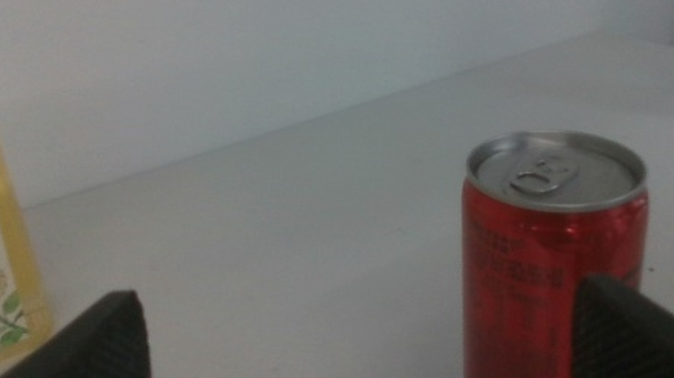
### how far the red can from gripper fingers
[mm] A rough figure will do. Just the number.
107

